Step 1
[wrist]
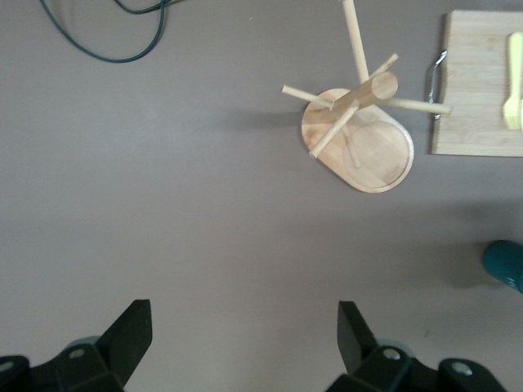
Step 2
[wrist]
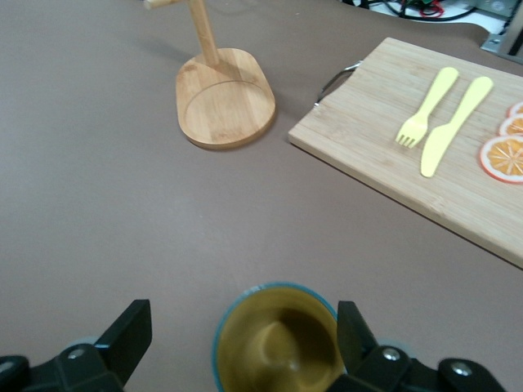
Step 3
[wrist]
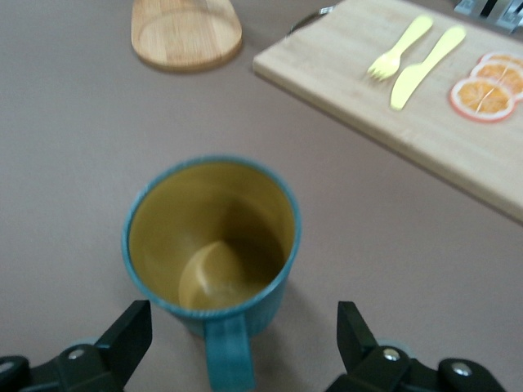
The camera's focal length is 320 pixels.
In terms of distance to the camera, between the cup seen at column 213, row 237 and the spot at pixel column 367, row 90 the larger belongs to the spot at pixel column 367, row 90.
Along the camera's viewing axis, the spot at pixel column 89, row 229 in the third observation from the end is 59.6 centimetres out.
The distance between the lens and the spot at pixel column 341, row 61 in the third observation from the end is 55.1 centimetres.
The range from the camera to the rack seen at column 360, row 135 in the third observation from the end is 56.2 centimetres.
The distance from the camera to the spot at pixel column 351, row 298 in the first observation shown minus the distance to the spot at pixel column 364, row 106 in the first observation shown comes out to 29.2 centimetres.
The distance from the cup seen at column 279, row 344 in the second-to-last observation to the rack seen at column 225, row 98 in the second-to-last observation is 33.2 centimetres.
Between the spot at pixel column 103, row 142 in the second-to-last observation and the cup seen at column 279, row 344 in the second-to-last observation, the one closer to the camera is the cup seen at column 279, row 344 in the second-to-last observation.
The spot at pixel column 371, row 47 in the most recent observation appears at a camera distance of 36.6 centimetres.
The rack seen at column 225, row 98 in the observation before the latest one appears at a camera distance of 45.4 centimetres.
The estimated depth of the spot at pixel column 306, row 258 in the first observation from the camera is 60.7 centimetres.
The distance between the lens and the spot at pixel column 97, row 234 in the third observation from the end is 59.7 centimetres.
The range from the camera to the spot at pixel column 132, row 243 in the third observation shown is 14.7 centimetres.
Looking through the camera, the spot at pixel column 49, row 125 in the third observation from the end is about 56.5 centimetres away.
